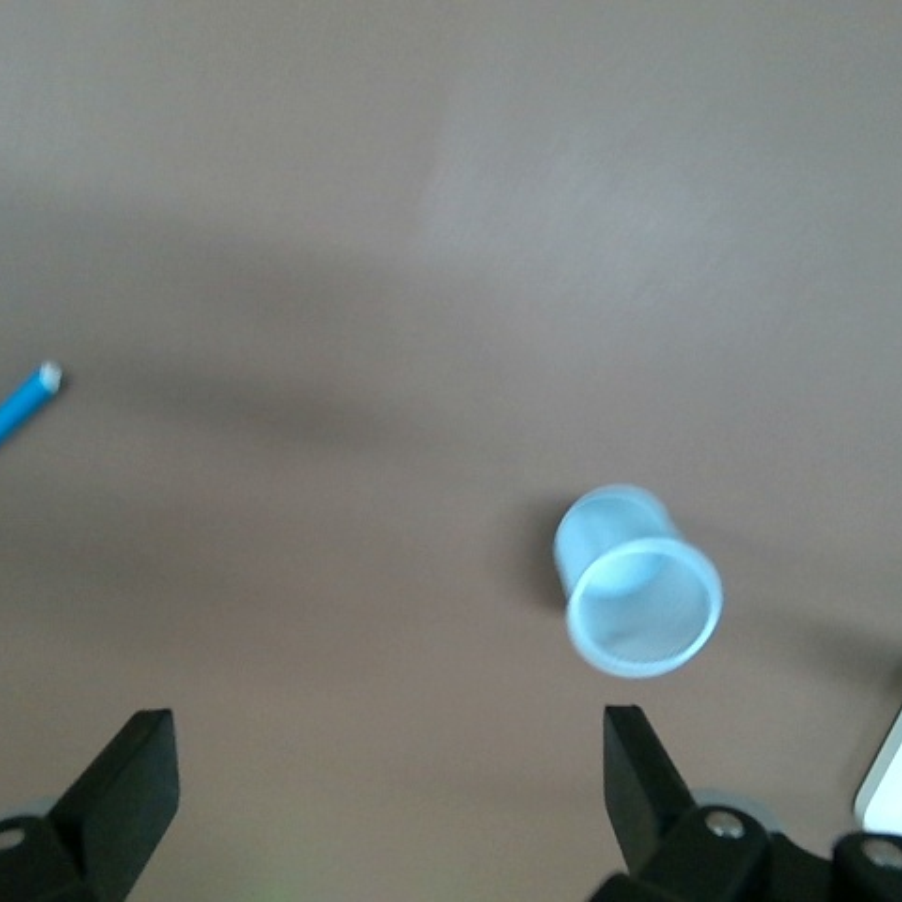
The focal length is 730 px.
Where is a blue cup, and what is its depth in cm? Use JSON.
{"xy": [645, 592], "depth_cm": 51.0}
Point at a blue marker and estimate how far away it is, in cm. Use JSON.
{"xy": [44, 384], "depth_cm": 48.8}
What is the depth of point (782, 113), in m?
0.447
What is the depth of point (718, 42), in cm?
43.7
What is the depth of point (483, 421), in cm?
50.4
